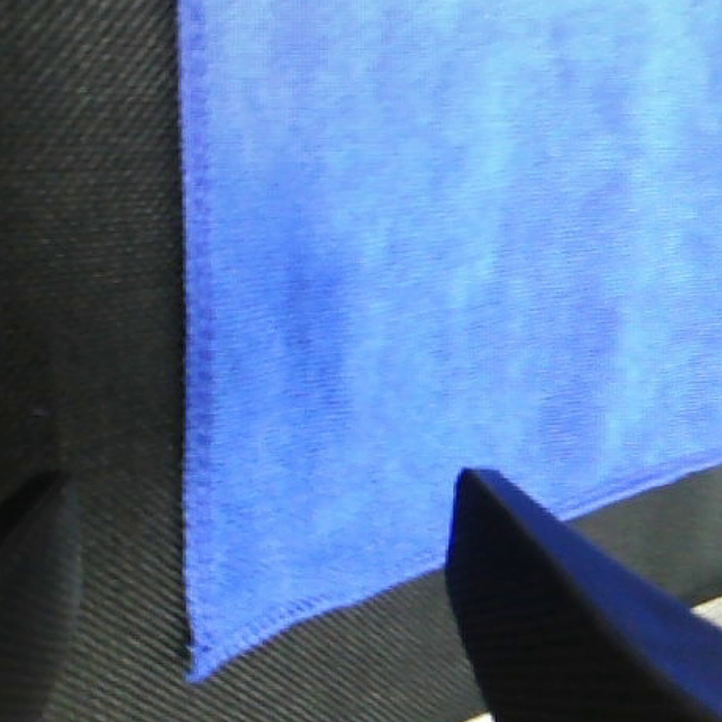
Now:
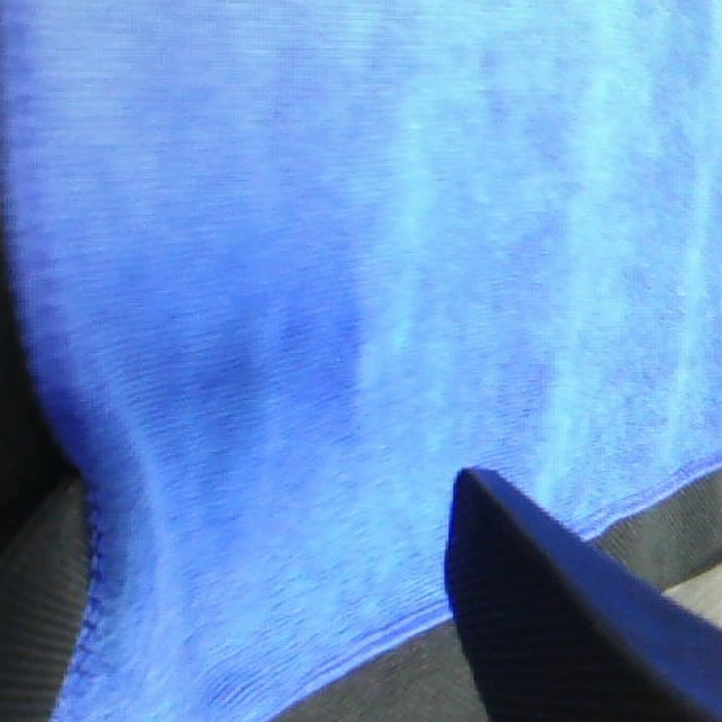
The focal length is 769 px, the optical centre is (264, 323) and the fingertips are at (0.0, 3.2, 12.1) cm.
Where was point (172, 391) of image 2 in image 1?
[299, 285]
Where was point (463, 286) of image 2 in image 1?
[538, 230]
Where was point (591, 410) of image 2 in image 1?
[659, 364]
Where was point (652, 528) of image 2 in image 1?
[720, 491]
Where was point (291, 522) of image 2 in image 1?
[392, 417]
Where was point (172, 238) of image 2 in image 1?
[300, 158]
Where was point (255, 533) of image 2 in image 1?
[363, 420]
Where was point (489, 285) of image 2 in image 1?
[561, 232]
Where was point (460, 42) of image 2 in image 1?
[532, 16]
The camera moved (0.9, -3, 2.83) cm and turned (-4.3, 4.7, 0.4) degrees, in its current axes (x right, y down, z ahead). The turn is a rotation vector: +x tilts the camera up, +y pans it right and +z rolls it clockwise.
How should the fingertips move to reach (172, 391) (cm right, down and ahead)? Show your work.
Same point in image 1: (299, 285)
Lens distortion: small
Without the rotation = (299, 285) rotated by (4.3, -4.7, -0.4) degrees = (235, 227)
Disparity in y = 227 - 391 = -164 px
Pixels from centre = 227 - 323 = -96 px
Depth = (focal length * move down - pixels from centre * move ahead) / disparity = (769 * (-3) - (-96) * 2.83) / (-164) = (-2307 - (-271.68)) / (-164) = -2035.32 / (-164) = 12.4 cm
Right of the camera = (x - centre x) * depth / focal length = (172 - 264) * 12.4 / 769 = -1.5 cm
Down from the camera = (y - centre y) * depth / focal length = (391 - 323) * 12.4 / 769 = 1.1 cm
Offset = (right, down, depth) - fingertips = (-1.5, 1.1, 12.4) - (0.0, 3.2, 12.1) = (-1.5, -2.1, 0.3) cm
Between the fingers? maybe
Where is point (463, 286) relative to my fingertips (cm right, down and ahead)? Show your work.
Same point in image 1: (538, 230)
Lens distortion: small
Without the rotation = (538, 230) rotated by (4.3, -4.7, -0.4) degrees = (471, 172)
Disparity in y = 172 - 286 = -114 px
Pixels from centre = 172 - 323 = -151 px
Depth = (focal length * move down - pixels from centre * move ahead) / disparity = (769 * (-3) - (-151) * 2.83) / (-114) = (-2307 - (-427.33)) / (-114) = -1879.67 / (-114) = 16.5 cm
Right of the camera = (x - centre x) * depth / focal length = (463 - 264) * 16.5 / 769 = 4.3 cm
Down from the camera = (y - centre y) * depth / focal length = (286 - 323) * 16.5 / 769 = -0.8 cm
Offset = (right, down, depth) - fingertips = (4.3, -0.8, 16.5) - (0.0, 3.2, 12.1) = (4.3, -4.0, 4.4) cm
Between the fingers? no
